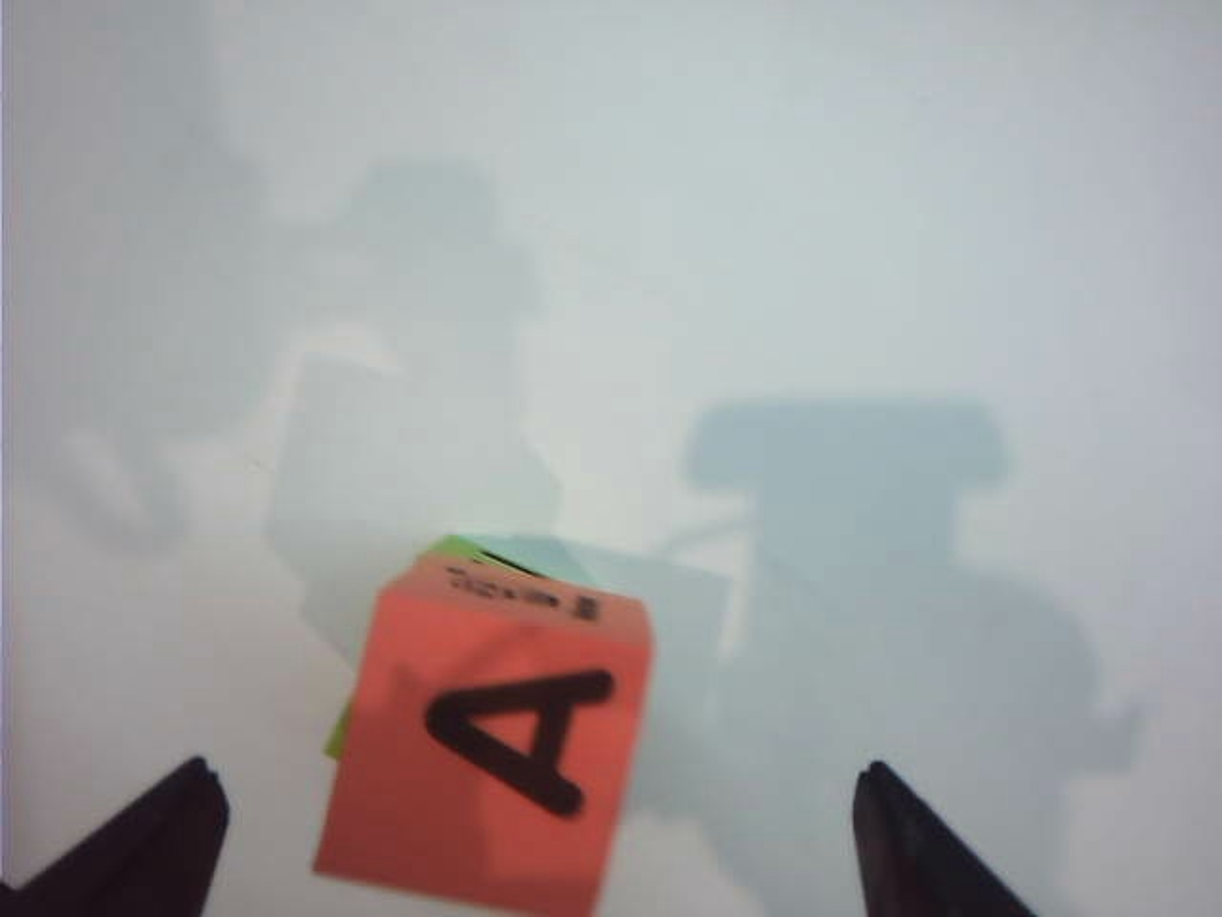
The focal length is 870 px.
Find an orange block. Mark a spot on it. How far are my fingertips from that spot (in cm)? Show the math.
Where the fingertips would meet: pixel (540, 794), depth ≈ 9.6 cm
Orange block: pixel (499, 705), depth ≈ 14.7 cm
Ahead = object depth − fingertip depth = 14.7 − 9.6 = 5.1 cm
Right of the fingertips ≈ -1.2 cm
Down from the fingertips ≈ 0.5 cm
Distance = √(ahead² + right² + down²) = √(5.1² + (-1.2)² + 0.5²) = 5.3 cm
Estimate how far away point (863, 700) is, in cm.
24.9
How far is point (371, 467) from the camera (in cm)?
24.1
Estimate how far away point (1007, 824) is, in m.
0.252
